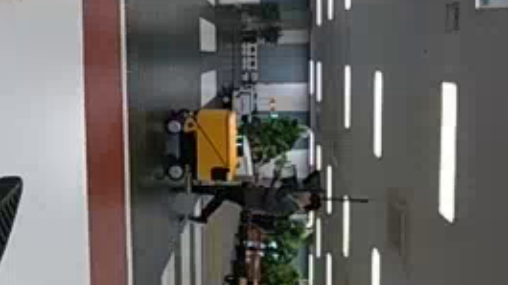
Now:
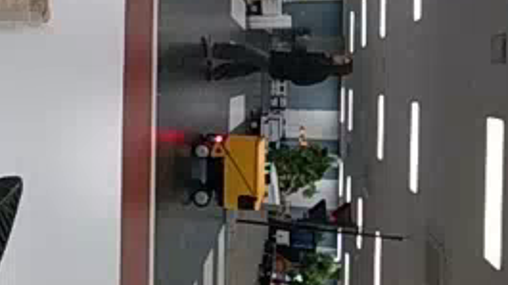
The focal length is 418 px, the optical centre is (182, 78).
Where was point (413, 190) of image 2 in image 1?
[377, 155]
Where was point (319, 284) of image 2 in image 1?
[292, 249]
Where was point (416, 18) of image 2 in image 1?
out of view
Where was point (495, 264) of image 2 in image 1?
[449, 219]
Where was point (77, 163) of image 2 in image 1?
[40, 131]
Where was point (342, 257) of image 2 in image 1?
[313, 222]
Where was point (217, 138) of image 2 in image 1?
[189, 113]
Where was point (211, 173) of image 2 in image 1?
[184, 147]
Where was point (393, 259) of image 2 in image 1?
[360, 220]
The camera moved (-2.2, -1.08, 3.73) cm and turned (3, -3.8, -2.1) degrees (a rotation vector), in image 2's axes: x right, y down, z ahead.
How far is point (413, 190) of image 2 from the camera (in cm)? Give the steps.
In image 1: (377, 155)
Lens distortion: small
Corrected for the turn = (377, 155) rotated by (-3, 3.8, 2.1) degrees = (411, 189)
Shift in x = 411 - 413 = -2 px, too small to triangulate
Depth by eye ≈ 590.0 cm
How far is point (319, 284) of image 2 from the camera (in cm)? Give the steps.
In image 1: (292, 249)
Lens distortion: small
Corrected for the turn = (292, 249) rotated by (-3, 3.8, 2.1) degrees = (318, 284)
Shift in x = 318 - 319 = -1 px, too small to triangulate
Depth by eye ≈ 1152.5 cm
